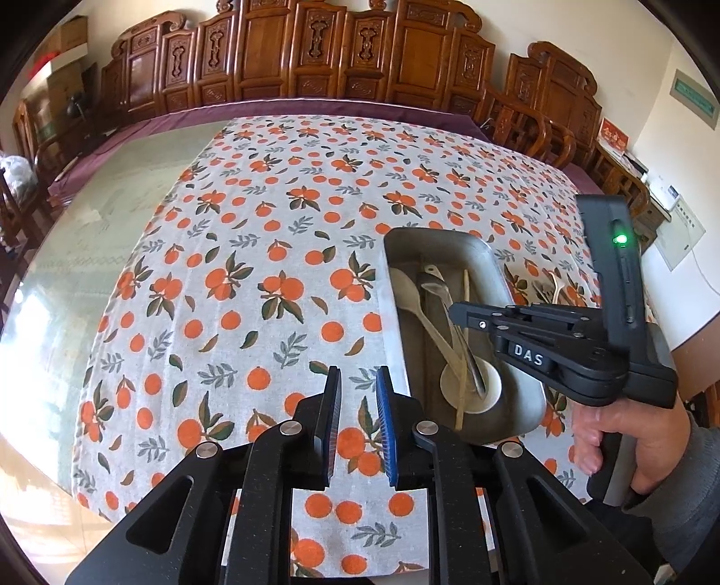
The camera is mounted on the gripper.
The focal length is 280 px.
[request] is the spot at (302, 534) further away than 100 mm from cam
Write 1 for yes and 0 for no.
[reply] 1
[request] How far from the camera would you say the rectangular metal tray at (431, 233) is (mm)?
[reply] ~276 mm
[request] Would you say the white tablecloth at (270, 225) or the spot at (233, 471) is farther from the camera?
[reply] the white tablecloth at (270, 225)
